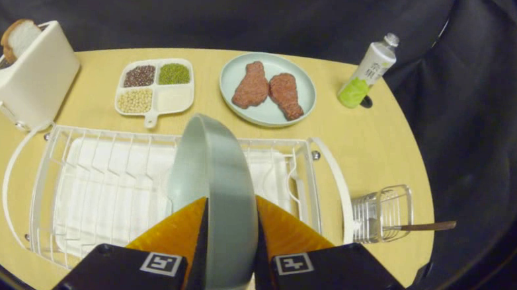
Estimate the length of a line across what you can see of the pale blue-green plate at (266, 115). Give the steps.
Real size ≈ 21.4 cm
Edge pixels: (221, 74), (314, 105)
Apparent size = √((314 - 221)² + (105 - 74)²) = 98 px
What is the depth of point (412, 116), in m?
0.713
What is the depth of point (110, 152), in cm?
31.2
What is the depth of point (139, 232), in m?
0.248
